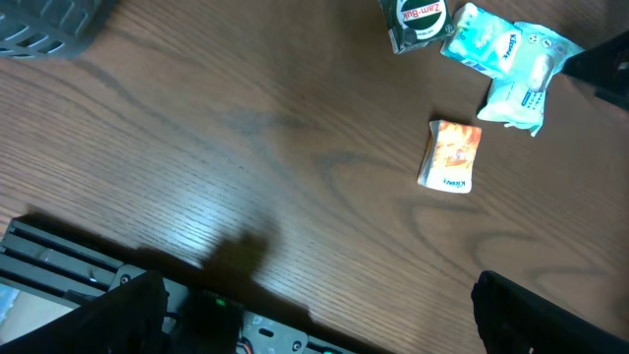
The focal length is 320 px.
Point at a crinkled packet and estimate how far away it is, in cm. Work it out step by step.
Pixel: (455, 139)
Edge pixels: (443, 190), (456, 124)
Size in the image = sqrt((456 - 443)**2 + (190 - 124)**2) = 67 px
Real size ~ 7.1 cm
Depth = focal length * real size / size in the image = 320 * 7.1 / 67 = 33.9 cm
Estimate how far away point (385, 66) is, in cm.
35.2
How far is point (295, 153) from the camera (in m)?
0.342
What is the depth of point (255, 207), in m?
0.339
